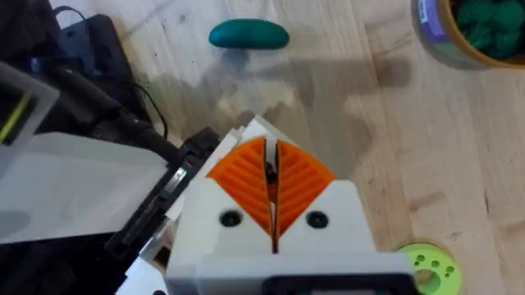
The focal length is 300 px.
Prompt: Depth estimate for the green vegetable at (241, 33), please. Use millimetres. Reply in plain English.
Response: The range from the camera to the green vegetable at (241, 33) is 333 millimetres.

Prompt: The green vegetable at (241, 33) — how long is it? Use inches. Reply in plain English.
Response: The actual length of the green vegetable at (241, 33) is close to 3.5 inches.

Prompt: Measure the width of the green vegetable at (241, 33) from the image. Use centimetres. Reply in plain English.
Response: In reality, the green vegetable at (241, 33) is 3.1 centimetres wide.

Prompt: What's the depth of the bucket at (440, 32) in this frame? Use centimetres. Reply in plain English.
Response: The bucket at (440, 32) is at a depth of 27.4 centimetres.

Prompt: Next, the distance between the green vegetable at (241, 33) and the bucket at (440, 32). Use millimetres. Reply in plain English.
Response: The distance separating the green vegetable at (241, 33) and the bucket at (440, 32) is roughly 197 millimetres.

